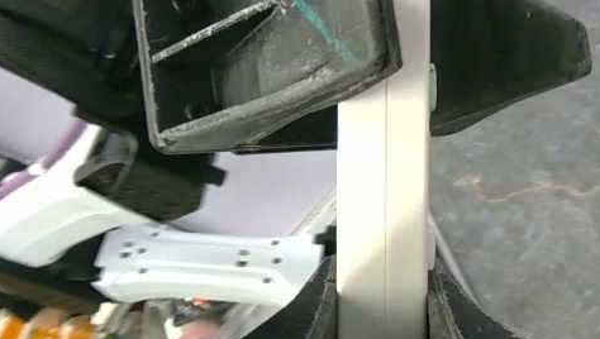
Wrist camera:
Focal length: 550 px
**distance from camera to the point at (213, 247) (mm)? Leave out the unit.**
482

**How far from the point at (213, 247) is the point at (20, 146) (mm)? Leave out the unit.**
361

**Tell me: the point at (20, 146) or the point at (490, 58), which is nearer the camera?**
point at (490, 58)

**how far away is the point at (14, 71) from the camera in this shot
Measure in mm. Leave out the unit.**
261

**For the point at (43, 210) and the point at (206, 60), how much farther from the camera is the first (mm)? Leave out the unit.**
251

